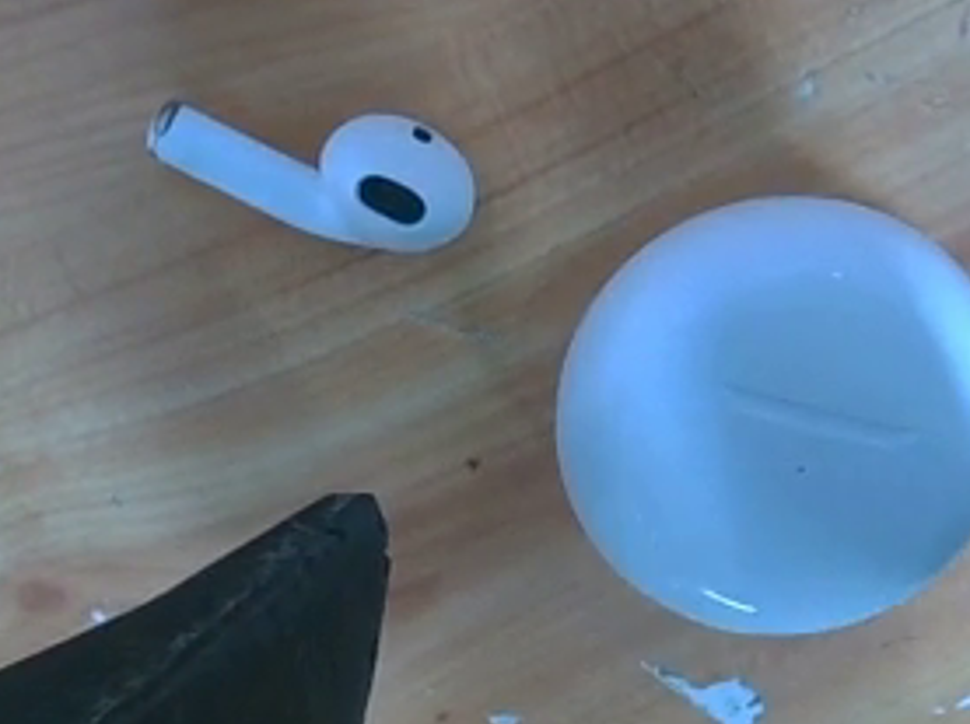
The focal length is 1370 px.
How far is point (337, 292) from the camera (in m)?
0.150
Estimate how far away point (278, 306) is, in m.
0.150
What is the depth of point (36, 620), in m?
0.164
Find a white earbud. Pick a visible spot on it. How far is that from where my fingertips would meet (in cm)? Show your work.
Where the fingertips would meet: at (683, 535), depth ≈ 14.9 cm
White earbud: at (393, 187), depth ≈ 13.1 cm
Ahead = object depth - fingertip depth = 13.1 - 14.9 = -1.8 cm
Right of the fingertips ≈ -2.8 cm
Down from the fingertips ≈ -3.6 cm
Distance = sqrt(ahead^2 + right^2 + down^2) = sqrt((-1.8)^2 + (-2.8)^2 + (-3.6)^2) = 4.9 cm
